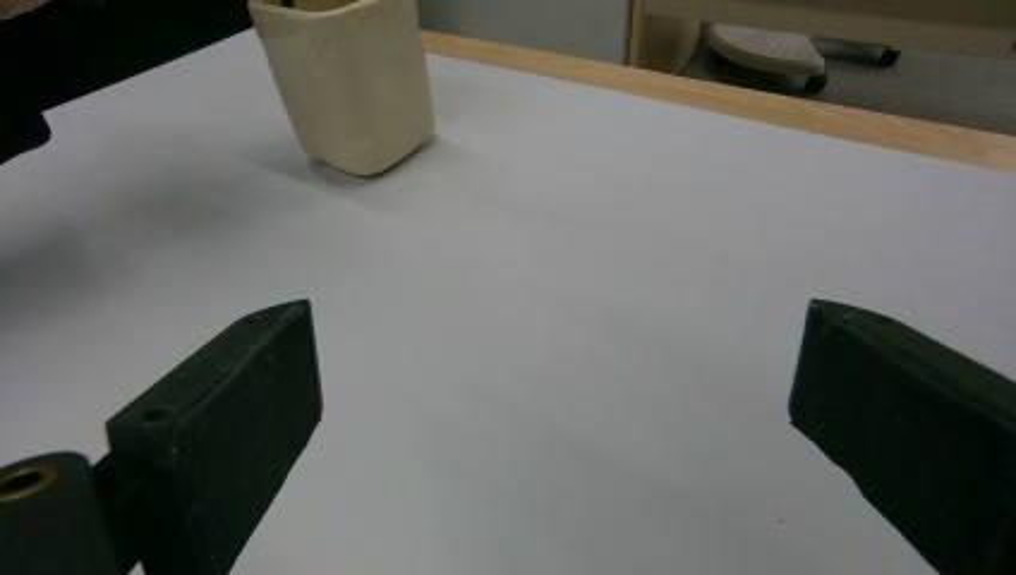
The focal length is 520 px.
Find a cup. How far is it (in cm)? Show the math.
Pixel: (348, 80)
Opposite edges: (282, 93), (424, 69)
Apparent span = √((424 − 282)² + (93 − 69)²) = 144 px
True span ≈ 9.2 cm
Distance = focal length × true span ÷ apparent span = 520 × 9.2 ÷ 144 = 33.2 cm
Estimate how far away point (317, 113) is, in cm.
32.7
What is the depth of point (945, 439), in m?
0.065
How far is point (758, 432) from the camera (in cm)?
20.5
